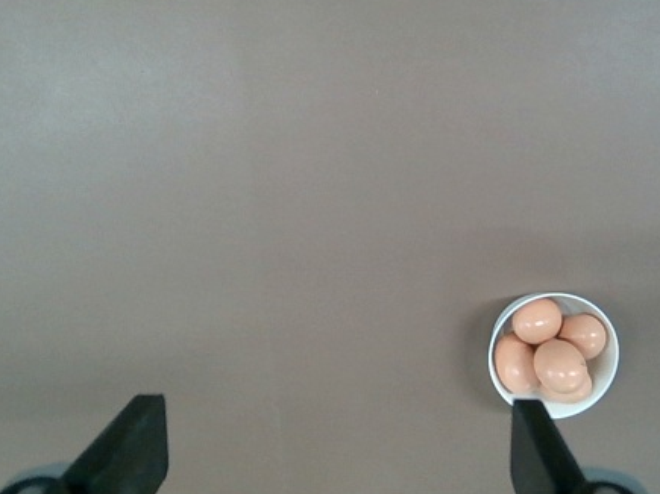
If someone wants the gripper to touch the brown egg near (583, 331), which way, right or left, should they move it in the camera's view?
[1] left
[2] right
[2]
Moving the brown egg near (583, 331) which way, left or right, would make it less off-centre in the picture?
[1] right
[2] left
[2]
